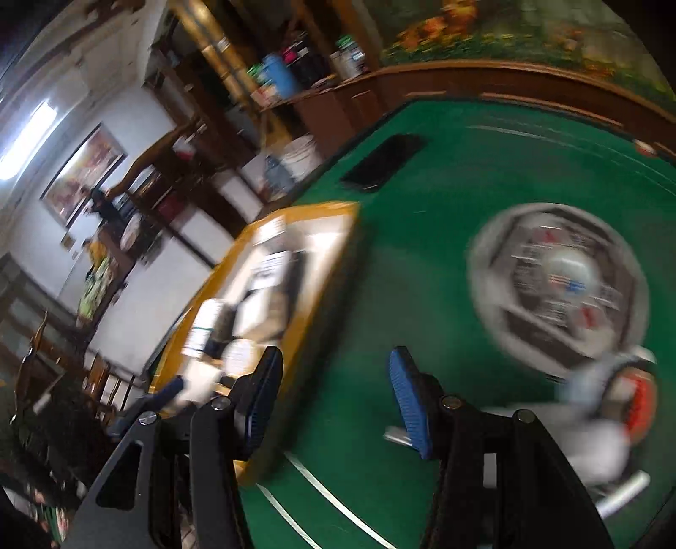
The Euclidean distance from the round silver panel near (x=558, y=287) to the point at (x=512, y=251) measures 2.3 in.
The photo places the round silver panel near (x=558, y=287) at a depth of 6.5 in.
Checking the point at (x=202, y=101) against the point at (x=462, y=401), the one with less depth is the point at (x=462, y=401).
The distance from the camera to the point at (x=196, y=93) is 93.2 in.
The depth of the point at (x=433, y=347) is 7.6 in.
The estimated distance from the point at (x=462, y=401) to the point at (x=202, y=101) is 153.8 in.
